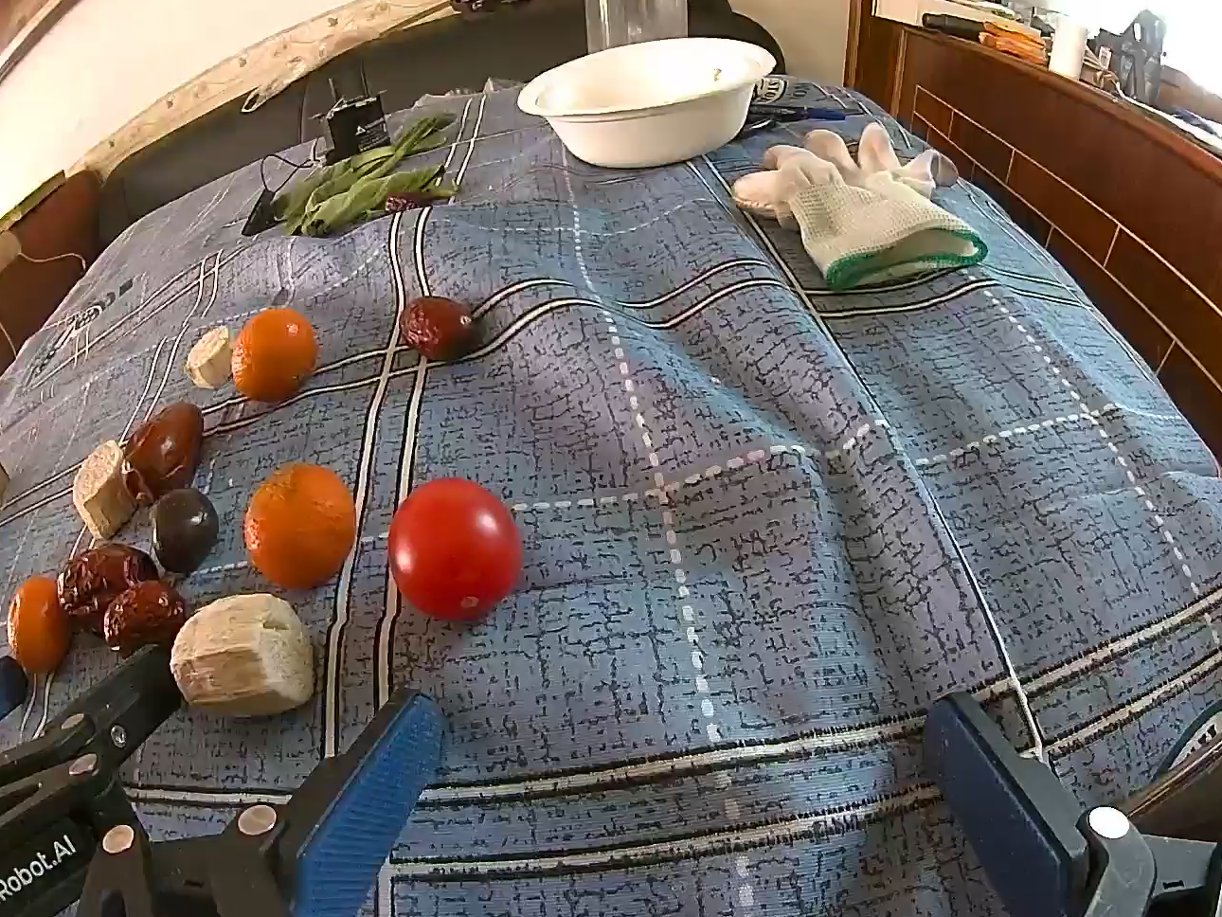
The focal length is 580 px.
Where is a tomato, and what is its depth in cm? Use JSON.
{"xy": [456, 547], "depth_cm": 11.1}
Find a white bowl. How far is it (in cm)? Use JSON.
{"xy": [651, 85], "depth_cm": 30.3}
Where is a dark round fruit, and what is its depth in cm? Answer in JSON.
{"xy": [182, 517], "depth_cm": 12.5}
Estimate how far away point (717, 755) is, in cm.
10.3
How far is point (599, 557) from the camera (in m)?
0.133
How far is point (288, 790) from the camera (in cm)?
9.8
